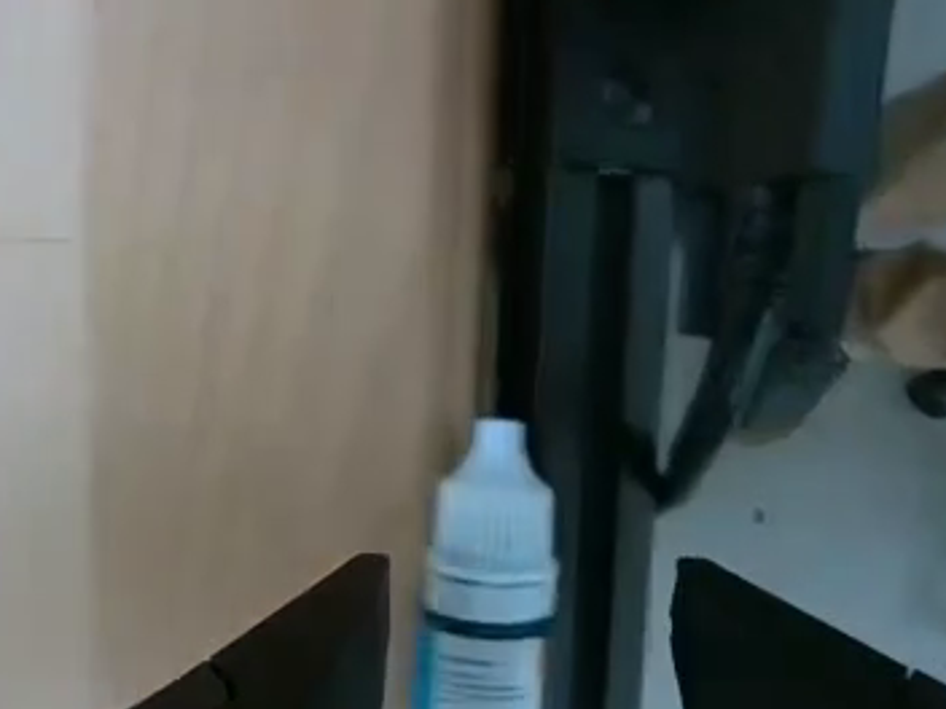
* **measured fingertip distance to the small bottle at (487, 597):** 0.5 cm
